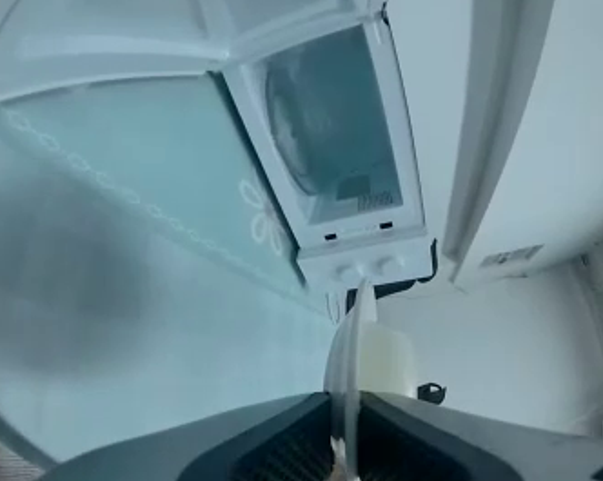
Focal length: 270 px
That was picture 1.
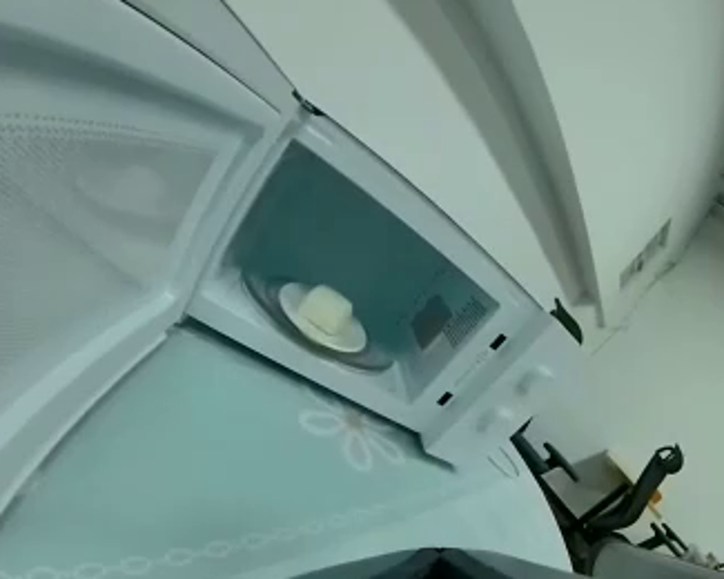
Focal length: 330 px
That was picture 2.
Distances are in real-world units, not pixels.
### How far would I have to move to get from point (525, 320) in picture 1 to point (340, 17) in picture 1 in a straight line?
3.14 m

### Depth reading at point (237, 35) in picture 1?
0.27 m

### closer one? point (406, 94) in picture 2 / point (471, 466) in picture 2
point (471, 466) in picture 2

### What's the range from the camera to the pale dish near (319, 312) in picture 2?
0.42 m

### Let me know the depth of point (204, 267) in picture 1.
0.30 m

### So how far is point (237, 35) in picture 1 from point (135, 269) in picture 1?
0.27 m

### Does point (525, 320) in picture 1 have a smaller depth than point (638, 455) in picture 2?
nope

